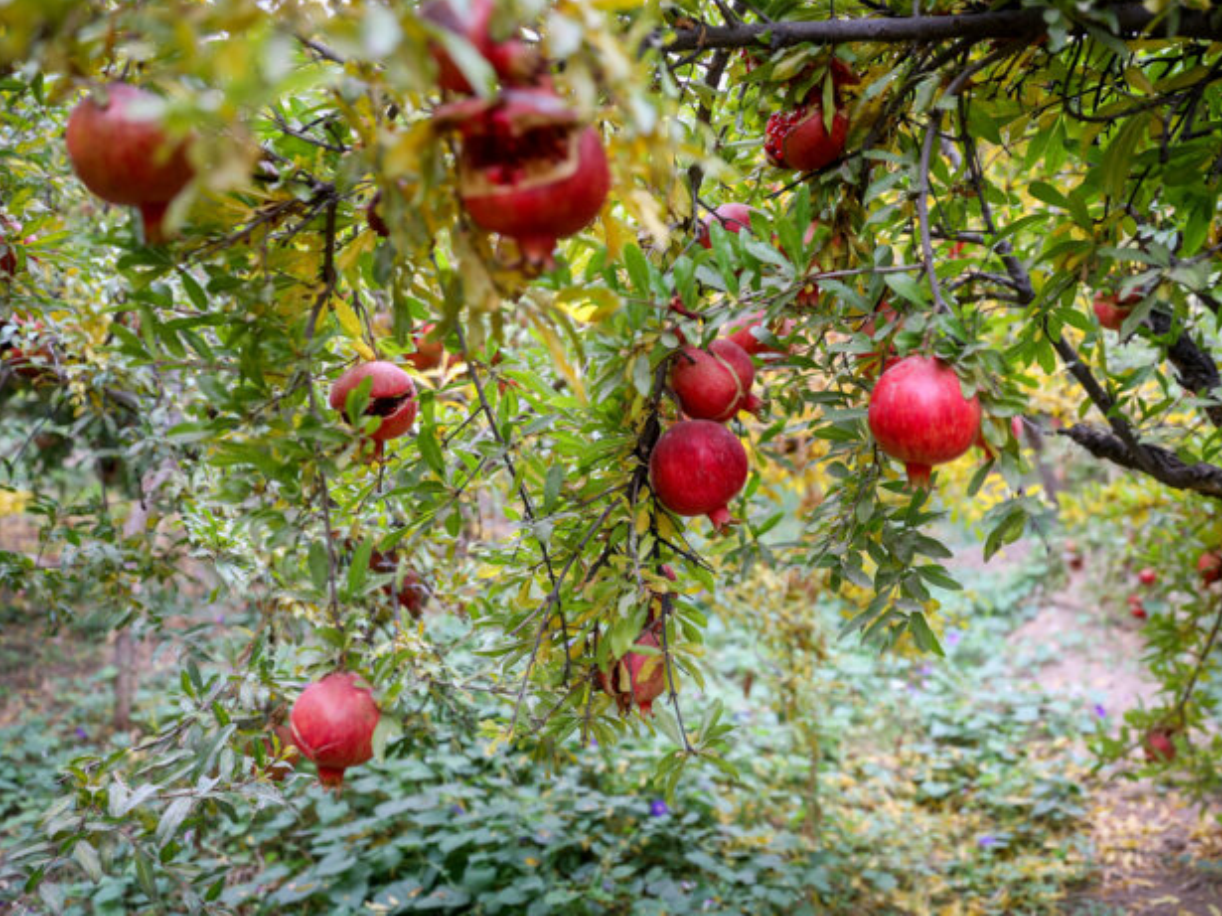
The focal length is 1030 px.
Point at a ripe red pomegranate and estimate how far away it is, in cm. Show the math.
Position in the image: (527, 167)
Edge pixels: (475, 100), (577, 231)
Size in pixels = sqrt((577 - 475)^2 + (231 - 100)^2) = 166 px
True size ≈ 9.7 cm
Distance from the camera = focal length * true size / size in pixels = 1030 * 9.7 / 166 = 60.2 cm
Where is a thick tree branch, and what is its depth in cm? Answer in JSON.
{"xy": [980, 26], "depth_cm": 92.0}
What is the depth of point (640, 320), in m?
0.89
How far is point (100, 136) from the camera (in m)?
0.61
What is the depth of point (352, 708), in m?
0.94
